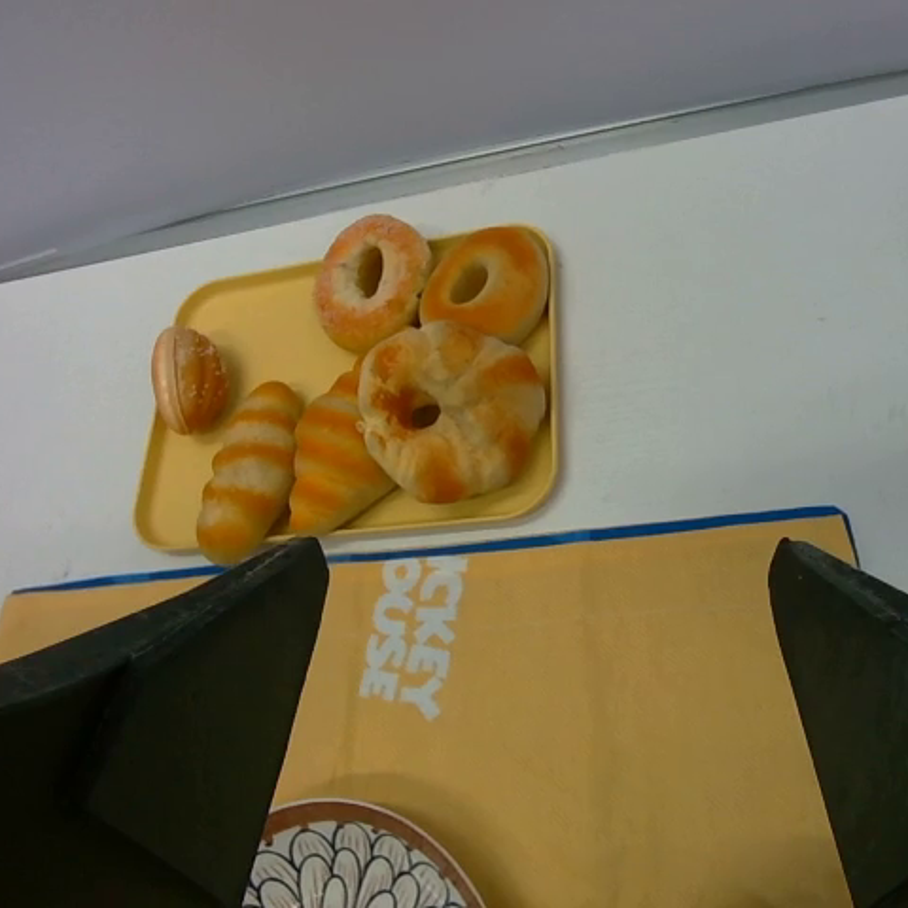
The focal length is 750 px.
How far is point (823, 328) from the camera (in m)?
0.450
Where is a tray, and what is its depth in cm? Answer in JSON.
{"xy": [260, 316], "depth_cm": 56.7}
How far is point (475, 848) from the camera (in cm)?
38.5
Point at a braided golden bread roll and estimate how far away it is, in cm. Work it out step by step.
Pixel: (248, 490)
Edge pixels: (224, 563), (280, 382)
Size in pixels = √((280 − 224)² + (563 − 382)²) = 189 px
Physical size ≈ 12.6 cm
Depth = focal length × physical size / size in pixels = 750 × 12.6 / 189 = 50.0 cm
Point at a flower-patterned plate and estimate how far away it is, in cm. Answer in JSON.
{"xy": [328, 852], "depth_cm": 38.8}
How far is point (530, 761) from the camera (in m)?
0.395
